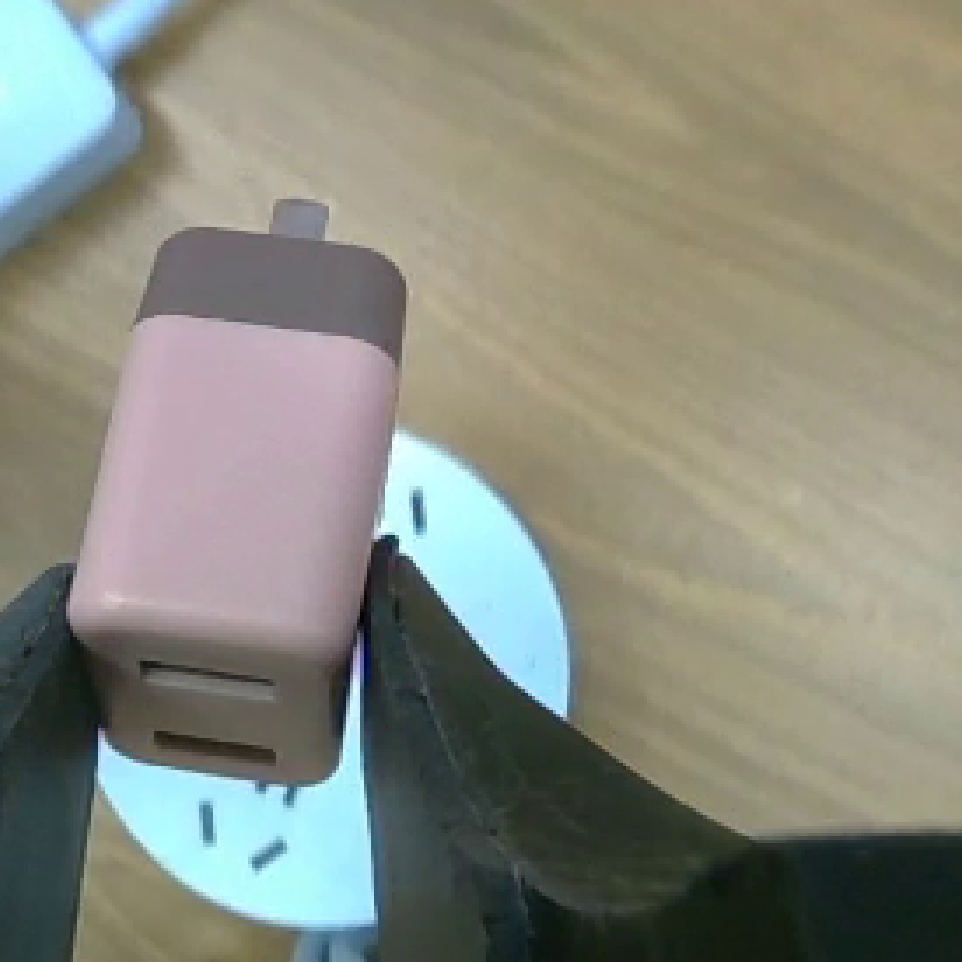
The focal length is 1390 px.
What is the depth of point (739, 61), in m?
0.296
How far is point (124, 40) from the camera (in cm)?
31.3
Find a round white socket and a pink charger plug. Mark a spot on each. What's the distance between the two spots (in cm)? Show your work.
Round white socket: pixel (278, 855), depth ≈ 27.1 cm
Pink charger plug: pixel (246, 456), depth ≈ 12.7 cm
Gap across the image ≈ 8.3 cm
Depth gap = 27.1 - 12.7 = 14.4 cm
Total distance = √(gap across the image² + depth gap²) = √(8.3² + 14.4²) = 16.6 cm
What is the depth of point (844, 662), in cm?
28.5
